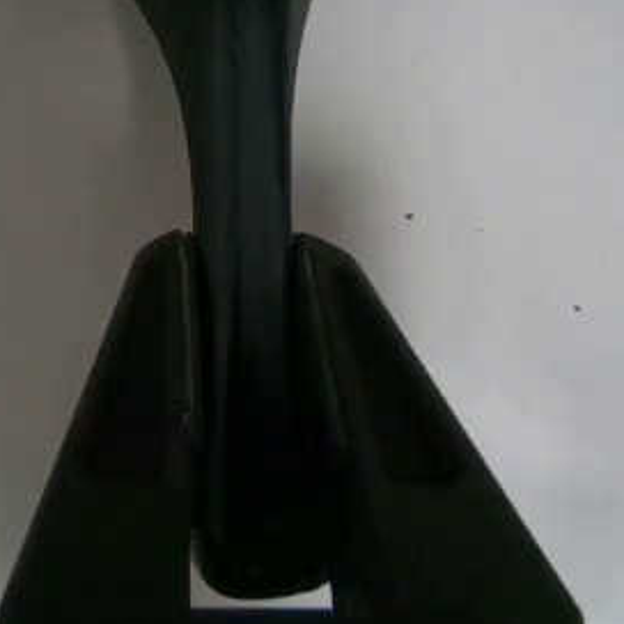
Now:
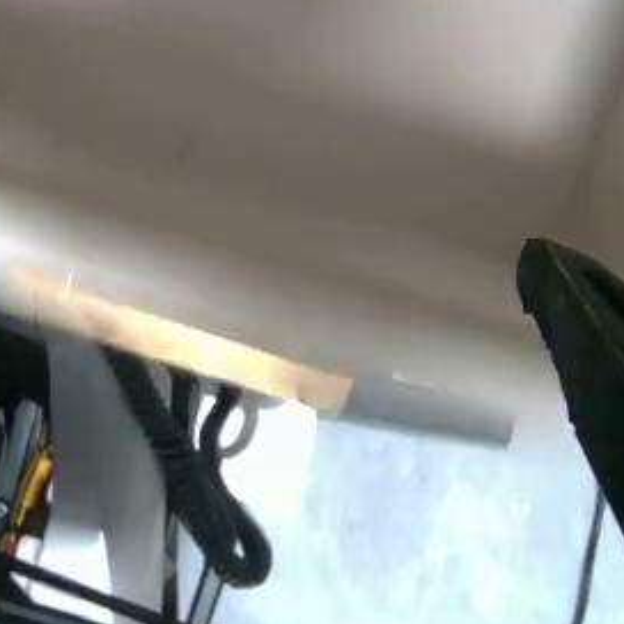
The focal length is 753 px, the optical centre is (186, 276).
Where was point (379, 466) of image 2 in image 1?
out of view
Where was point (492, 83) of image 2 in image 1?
out of view
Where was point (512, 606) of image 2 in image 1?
out of view
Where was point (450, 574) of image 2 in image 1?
out of view
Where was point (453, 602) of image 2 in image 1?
out of view
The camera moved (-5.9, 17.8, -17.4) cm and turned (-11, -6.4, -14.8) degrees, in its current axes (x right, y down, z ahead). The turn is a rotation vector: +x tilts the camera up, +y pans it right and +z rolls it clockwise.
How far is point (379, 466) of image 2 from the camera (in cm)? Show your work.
Match in image 1: out of view, so can't triangulate
Depth by eye ~ 71.9 cm
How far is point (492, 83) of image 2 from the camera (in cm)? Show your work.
Match in image 1: out of view, so can't triangulate
Depth by eye ~ 34.8 cm
